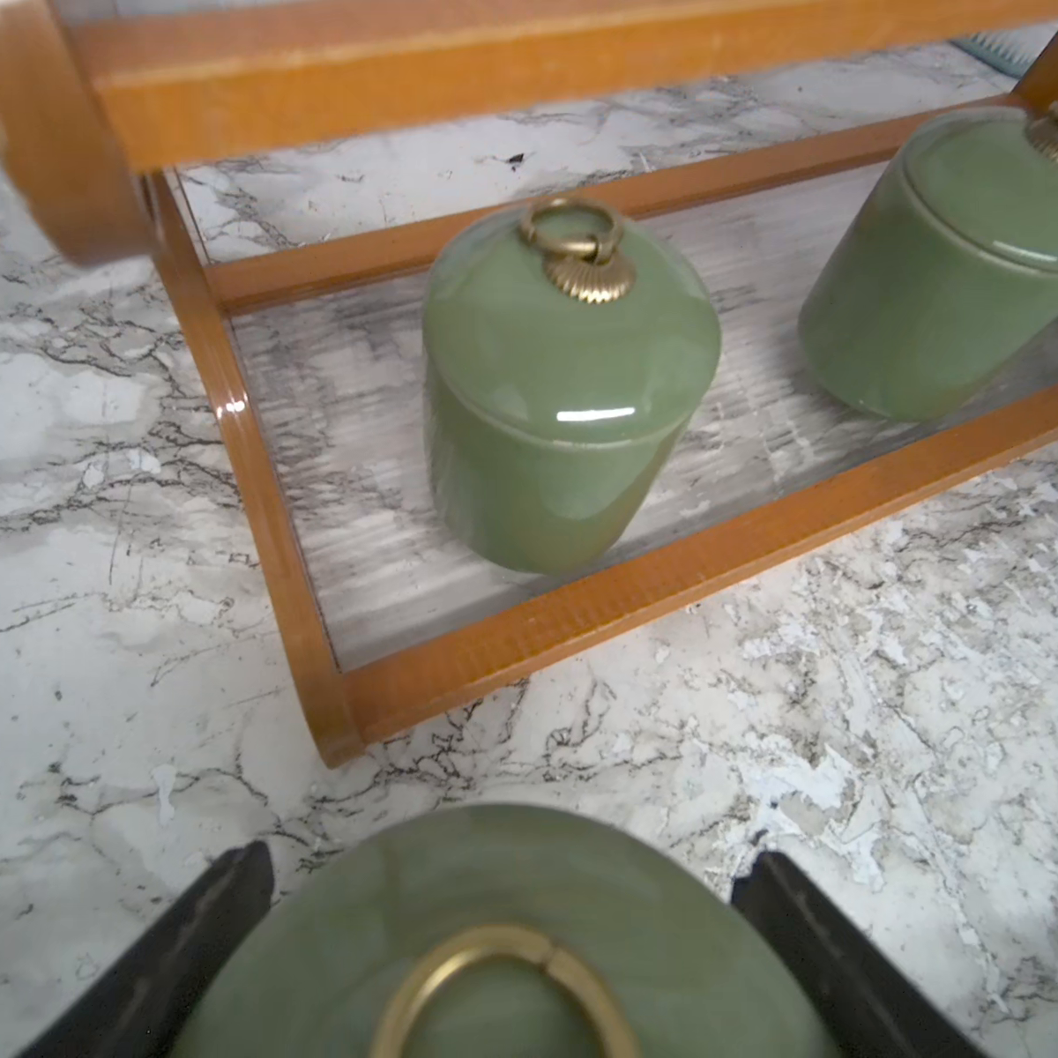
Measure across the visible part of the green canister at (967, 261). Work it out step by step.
True span ≈ 7.0 cm
Opposite edges: (885, 171), (1034, 335)
Span in pixels = √((1034 − 885)² + (335 − 171)²) = 222 px
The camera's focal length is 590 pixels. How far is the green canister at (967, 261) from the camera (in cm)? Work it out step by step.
Distance = focal length × true span ÷ span in pixels = 590 × 7.0 ÷ 222 = 18.6 cm
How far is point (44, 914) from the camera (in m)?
0.161
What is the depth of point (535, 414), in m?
0.129
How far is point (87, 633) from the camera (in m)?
0.193
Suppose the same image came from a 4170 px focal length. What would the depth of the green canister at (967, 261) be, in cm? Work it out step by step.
Distance = focal length × true span ÷ span in pixels = 4170 × 7.0 ÷ 222 = 131.5 cm
